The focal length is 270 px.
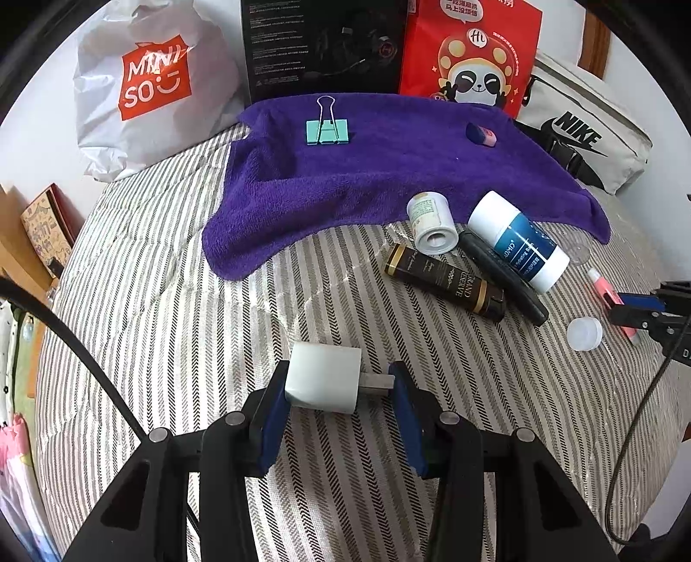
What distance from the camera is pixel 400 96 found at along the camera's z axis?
10.18 inches

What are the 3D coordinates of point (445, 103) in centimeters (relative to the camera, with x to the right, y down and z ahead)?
(14.1, -26.5, 26.5)

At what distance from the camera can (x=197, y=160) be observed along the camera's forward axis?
9.43 inches

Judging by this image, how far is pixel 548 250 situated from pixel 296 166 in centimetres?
20.7

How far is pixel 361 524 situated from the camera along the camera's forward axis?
0.280 feet

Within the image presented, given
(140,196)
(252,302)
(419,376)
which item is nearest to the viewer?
(419,376)

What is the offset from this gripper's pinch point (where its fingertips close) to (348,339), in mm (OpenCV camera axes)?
(4, -15, 5)

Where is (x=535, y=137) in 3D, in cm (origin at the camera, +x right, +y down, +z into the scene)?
(33.5, -28.1, 29.8)

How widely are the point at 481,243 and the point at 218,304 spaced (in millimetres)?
171

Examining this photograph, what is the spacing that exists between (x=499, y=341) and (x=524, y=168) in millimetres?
255

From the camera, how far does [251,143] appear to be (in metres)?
0.167

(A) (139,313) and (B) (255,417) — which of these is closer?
(B) (255,417)

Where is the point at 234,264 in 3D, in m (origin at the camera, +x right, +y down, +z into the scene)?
(-0.064, -0.021, 0.149)

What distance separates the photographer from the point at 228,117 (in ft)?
0.868

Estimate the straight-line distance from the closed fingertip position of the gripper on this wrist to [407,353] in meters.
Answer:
0.035

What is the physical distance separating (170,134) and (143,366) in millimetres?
265

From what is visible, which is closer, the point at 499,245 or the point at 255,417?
the point at 255,417

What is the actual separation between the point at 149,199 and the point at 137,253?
8.0 centimetres

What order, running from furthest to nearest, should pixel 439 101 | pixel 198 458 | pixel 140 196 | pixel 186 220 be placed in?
1. pixel 439 101
2. pixel 140 196
3. pixel 186 220
4. pixel 198 458

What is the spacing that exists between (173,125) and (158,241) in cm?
16.1

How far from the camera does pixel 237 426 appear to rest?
6.9cm

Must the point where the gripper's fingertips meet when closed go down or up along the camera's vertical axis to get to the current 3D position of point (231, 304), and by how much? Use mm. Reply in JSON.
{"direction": "up", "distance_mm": 32}

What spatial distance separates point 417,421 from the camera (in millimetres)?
76

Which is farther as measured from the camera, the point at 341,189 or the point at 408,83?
the point at 408,83

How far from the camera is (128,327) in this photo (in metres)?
0.134

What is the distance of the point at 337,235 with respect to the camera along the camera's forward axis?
17.3cm

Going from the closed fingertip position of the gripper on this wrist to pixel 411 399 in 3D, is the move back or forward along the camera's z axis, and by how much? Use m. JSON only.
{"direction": "back", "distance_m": 0.043}
